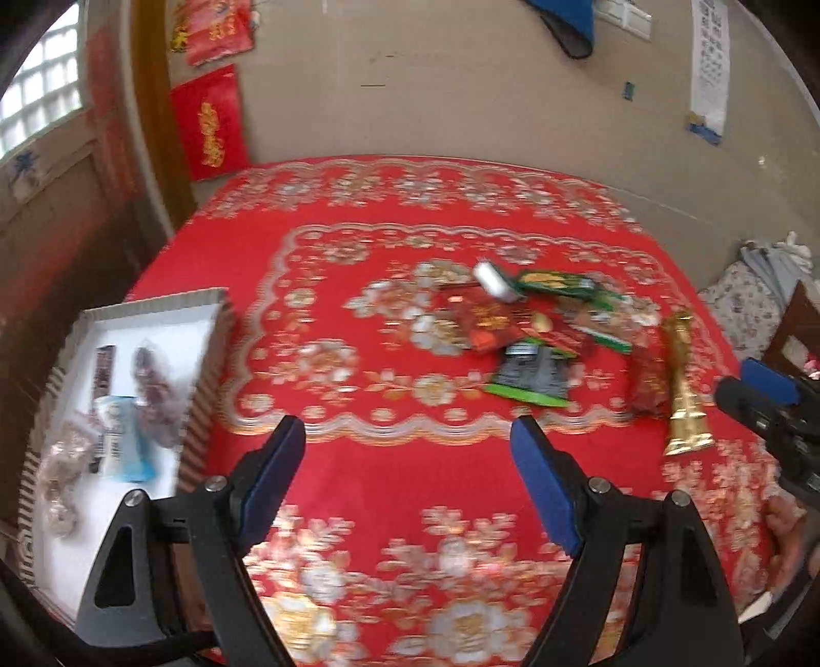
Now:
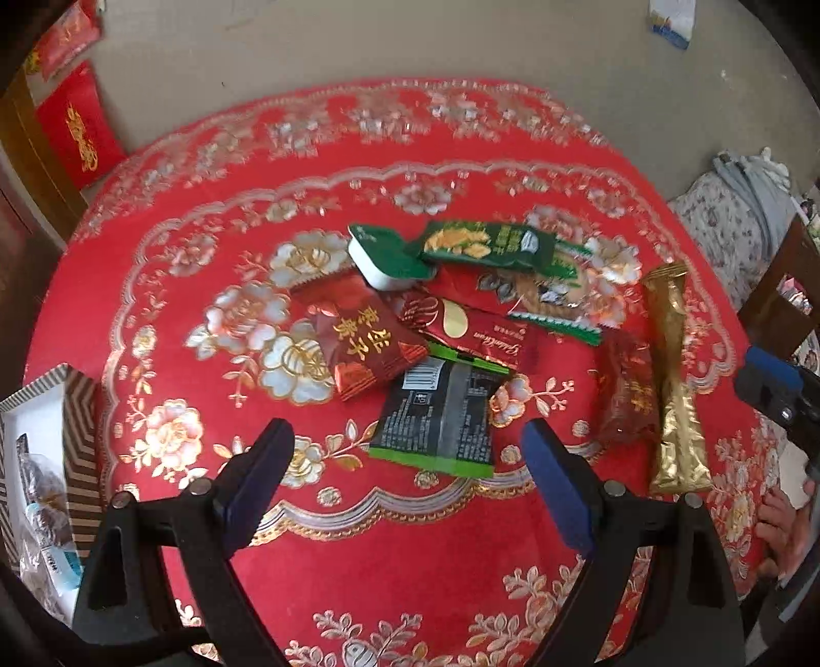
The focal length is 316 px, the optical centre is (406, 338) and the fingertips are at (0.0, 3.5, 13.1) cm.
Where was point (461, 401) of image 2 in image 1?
[549, 363]
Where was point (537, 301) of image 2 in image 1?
[591, 321]
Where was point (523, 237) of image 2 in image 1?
[585, 282]
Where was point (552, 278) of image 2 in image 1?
[600, 308]
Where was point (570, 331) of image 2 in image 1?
[611, 343]
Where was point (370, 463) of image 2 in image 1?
[486, 395]
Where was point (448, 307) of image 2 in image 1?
[538, 315]
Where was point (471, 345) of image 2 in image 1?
[551, 338]
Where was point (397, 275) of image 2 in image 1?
[510, 290]
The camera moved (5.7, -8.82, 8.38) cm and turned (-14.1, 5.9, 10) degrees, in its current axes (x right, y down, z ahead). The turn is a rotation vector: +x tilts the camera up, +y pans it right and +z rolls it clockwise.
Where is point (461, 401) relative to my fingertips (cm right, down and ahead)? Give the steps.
Match in image 1: (549, 363)
Lens distortion: small
Corrected for the turn = (549, 363) rotated by (14.1, -5.9, -10) degrees = (509, 263)
Shift in y = 263 − 401 = -138 px
Pixels from centre = 263 − 338 = -75 px
Depth = (focal length × move down − pixels from centre × move ahead) / shift = (316 × (-8.82) − (-75) × 8.38) / (-138) = (-2787.12 − (-628.5)) / (-138) = -2158.62 / (-138) = 15.6 cm
Right of the camera = (x − centre x) × depth / focal length = (461 − 406) × 15.6 / 316 = 2.7 cm
Down from the camera = (y − centre y) × depth / focal length = (401 − 338) × 15.6 / 316 = 3.1 cm
From the fingertips = (right, down, depth) − fingertips = (2.7, 3.1, 15.6) − (0.0, 3.5, 13.1) = (2.7, -0.4, 2.5) cm
Between the fingers? no
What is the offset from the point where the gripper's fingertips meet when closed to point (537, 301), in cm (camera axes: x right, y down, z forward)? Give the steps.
Match in image 1: (591, 321)
Lens distortion: too large to triangulate
Depth by eye ≈ 18.3 cm
Right of the camera ≈ 8.1 cm
Down from the camera ≈ -2.3 cm
From the fingertips = (right, down, depth) − fingertips = (8.1, -2.3, 18.3) − (0.0, 3.5, 13.1) = (8.1, -5.8, 5.2) cm
Between the fingers? no
